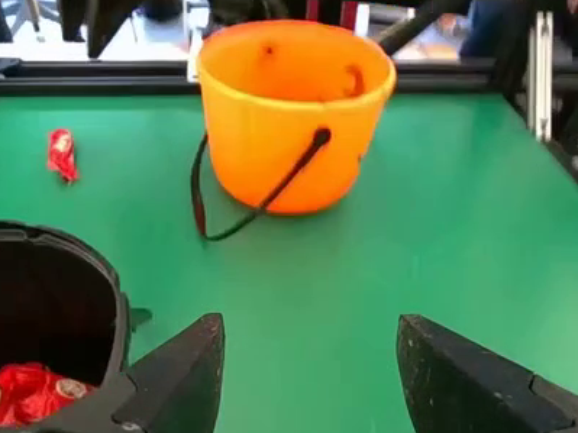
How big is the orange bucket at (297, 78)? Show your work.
Actual span ≈ 20.1 cm
Edge pixels: (296, 20), (296, 213)
Span in pixels = 213 - 20 = 193 px
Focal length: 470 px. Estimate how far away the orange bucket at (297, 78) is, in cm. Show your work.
Distance = focal length · actual span / span in pixels = 470 · 20.1 / 193 = 48.9 cm
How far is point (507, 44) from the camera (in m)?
0.62
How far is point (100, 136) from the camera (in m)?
0.56
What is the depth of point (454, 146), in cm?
56.8
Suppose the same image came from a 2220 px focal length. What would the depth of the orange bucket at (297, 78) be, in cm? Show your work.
Distance = focal length · actual span / span in pixels = 2220 · 20.1 / 193 = 231.2 cm
